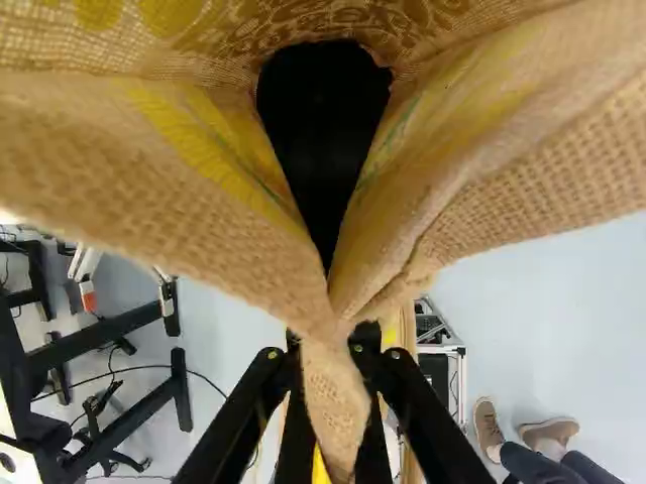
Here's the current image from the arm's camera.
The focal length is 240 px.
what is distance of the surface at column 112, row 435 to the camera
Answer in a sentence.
It's 1162 mm away.

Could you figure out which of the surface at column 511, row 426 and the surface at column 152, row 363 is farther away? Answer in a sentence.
The more distant is the surface at column 152, row 363.

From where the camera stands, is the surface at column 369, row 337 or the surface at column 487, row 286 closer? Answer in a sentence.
It's the surface at column 369, row 337.

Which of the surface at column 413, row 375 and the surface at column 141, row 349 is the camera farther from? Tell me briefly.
The surface at column 141, row 349.

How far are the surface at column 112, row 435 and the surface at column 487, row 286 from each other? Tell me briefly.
Close to 2021 mm.

